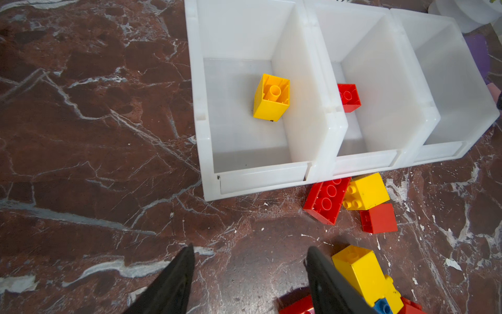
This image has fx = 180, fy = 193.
### In the wrist camera's image, what's the vertical gap between the loose yellow block at [359, 272] and the gripper's pointing direction?
down by 9.0 centimeters

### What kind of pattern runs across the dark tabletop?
It has pale, irregular veins like those in marble.

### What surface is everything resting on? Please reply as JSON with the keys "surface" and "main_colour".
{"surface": "marble-look tabletop", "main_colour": "dark brown"}

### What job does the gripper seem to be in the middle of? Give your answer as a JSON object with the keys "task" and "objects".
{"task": "apparently sorting blocks by colour into bin compartments", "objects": ["toy building blocks", "white divided bin"]}

### Say whether the arm needs to shift left or right to align with the loose yellow block at [359, 272].
right

